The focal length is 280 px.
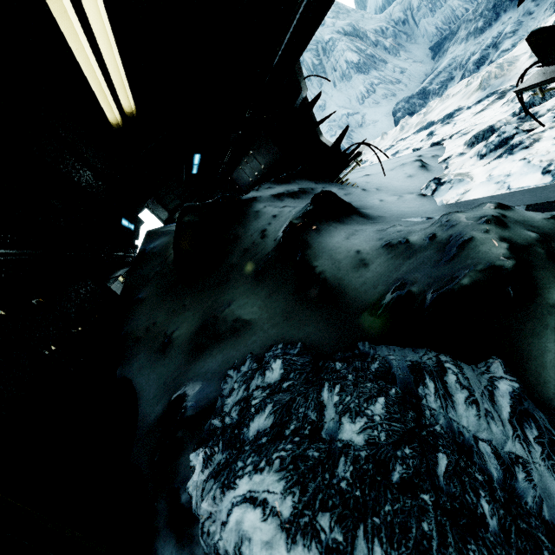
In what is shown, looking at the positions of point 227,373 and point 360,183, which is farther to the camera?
point 360,183

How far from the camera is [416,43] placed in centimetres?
2345

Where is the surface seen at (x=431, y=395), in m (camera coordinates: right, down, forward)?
(0.68, 0.53, 1.23)

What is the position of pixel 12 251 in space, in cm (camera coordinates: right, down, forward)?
(-196, -20, 205)

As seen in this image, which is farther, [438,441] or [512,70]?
[512,70]

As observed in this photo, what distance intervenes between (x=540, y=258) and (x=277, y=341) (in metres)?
1.71

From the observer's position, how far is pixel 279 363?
154 cm

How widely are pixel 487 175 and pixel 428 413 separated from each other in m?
3.50

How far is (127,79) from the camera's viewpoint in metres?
2.71

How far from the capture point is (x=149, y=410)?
2230 millimetres

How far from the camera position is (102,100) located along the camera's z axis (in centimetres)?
249

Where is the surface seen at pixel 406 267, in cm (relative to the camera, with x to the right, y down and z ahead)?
(92, -7, 197)

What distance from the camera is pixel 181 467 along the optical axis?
1588mm

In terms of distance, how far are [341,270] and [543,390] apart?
134 centimetres

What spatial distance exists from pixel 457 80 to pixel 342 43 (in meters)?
11.1

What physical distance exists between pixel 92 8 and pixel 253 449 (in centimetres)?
258

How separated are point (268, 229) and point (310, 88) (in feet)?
89.9

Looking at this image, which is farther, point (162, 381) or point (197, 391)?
point (162, 381)

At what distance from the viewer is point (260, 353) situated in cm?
210

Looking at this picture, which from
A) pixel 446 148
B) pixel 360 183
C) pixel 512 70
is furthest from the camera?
pixel 512 70

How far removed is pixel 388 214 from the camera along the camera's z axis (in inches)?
137

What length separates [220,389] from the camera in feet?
6.31

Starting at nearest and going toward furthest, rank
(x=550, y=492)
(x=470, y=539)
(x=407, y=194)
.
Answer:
1. (x=470, y=539)
2. (x=550, y=492)
3. (x=407, y=194)
